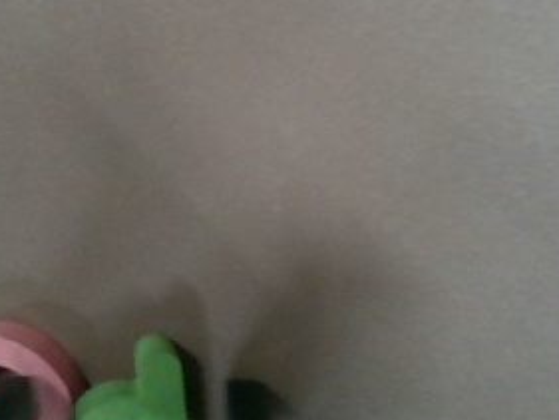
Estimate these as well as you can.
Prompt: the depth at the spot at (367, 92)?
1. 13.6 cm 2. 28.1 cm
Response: 1.

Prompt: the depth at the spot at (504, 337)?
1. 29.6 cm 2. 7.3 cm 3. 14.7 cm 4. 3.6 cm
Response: 3.

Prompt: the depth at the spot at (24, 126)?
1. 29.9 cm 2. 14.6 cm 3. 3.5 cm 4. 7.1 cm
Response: 2.

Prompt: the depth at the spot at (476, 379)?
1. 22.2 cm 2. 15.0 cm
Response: 2.

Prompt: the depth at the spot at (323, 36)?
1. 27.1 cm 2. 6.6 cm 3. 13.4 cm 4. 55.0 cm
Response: 3.

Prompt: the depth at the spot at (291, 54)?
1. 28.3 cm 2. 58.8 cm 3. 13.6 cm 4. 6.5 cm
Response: 3.

